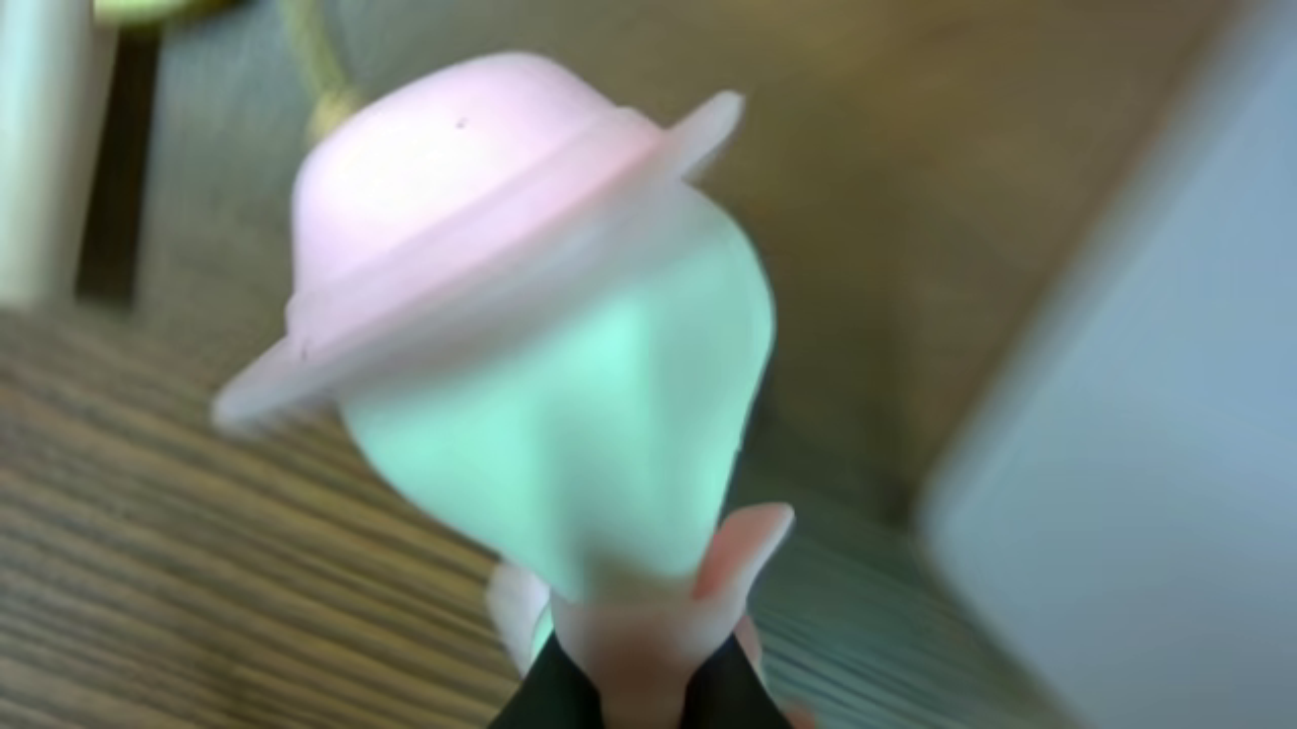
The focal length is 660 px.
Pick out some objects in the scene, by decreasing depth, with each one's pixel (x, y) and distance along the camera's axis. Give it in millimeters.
1. white plastic object: [1119, 511]; 187 mm
2. white plastic object: [55, 63]; 104 mm

